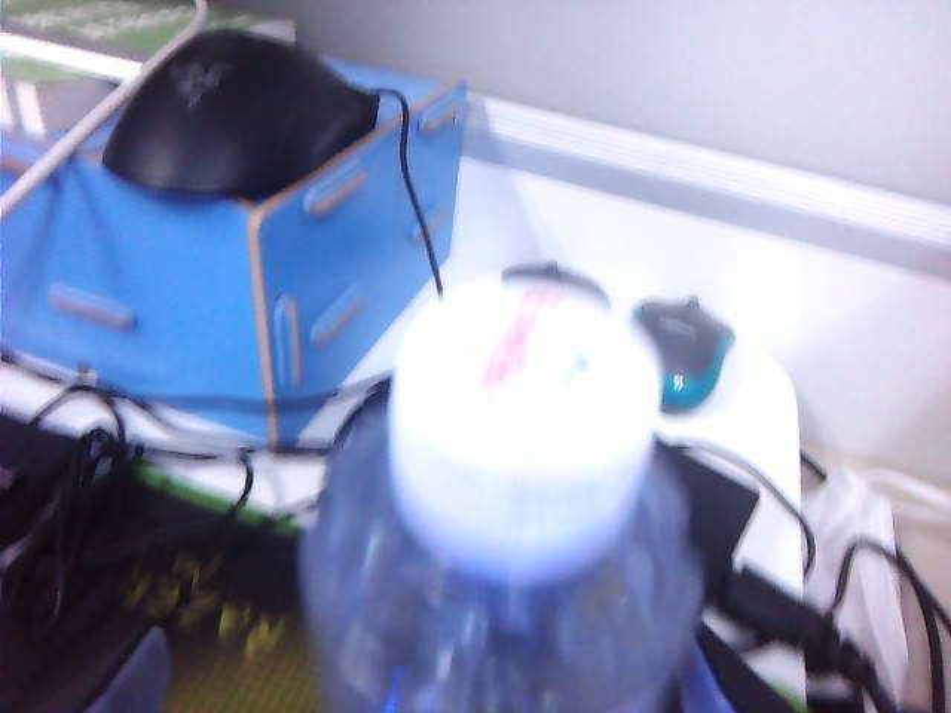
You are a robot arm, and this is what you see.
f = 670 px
To grasp the white cap at (523, 418), the jaws have to slide right.
